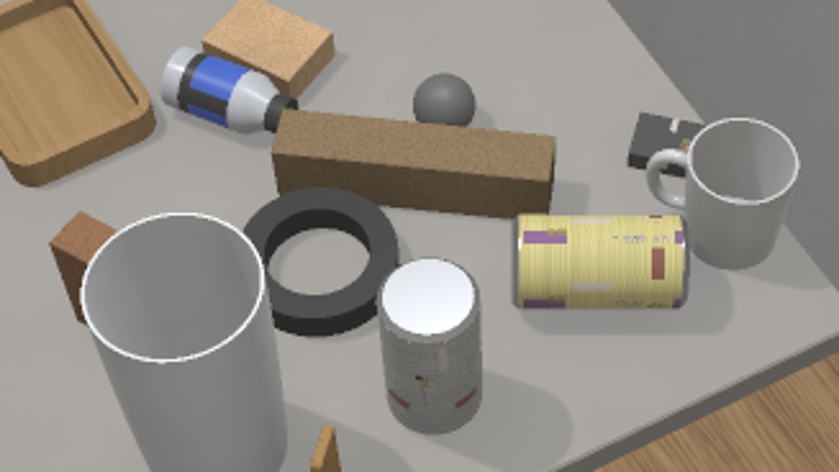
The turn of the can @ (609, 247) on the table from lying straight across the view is 2°.
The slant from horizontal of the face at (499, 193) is 90°.
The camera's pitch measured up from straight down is 37°.
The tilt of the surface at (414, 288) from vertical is 90°.
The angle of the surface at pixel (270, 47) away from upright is 90°.
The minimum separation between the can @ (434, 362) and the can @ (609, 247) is 1.9 inches.
